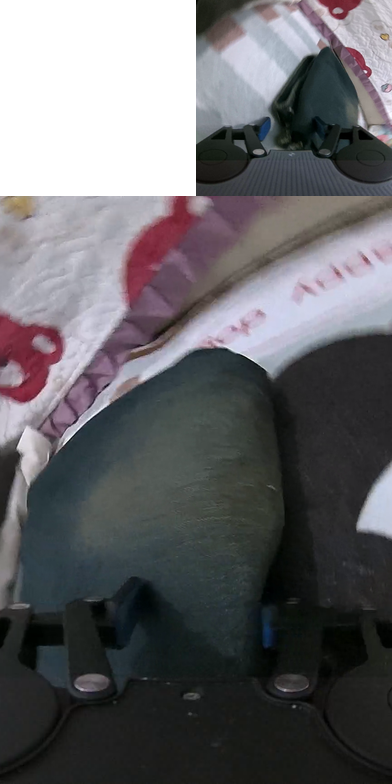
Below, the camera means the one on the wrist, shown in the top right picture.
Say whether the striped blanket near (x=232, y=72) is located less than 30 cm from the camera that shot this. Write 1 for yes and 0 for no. 1
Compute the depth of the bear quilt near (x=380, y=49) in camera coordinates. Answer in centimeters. Depth: 35.2 cm.
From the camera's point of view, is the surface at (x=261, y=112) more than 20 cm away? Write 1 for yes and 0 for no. 0
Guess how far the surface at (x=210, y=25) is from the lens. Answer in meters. The surface at (x=210, y=25) sits about 0.106 m away.
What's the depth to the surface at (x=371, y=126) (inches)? About 28.8 in.
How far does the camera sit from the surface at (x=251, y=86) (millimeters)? Looks like 151 mm.
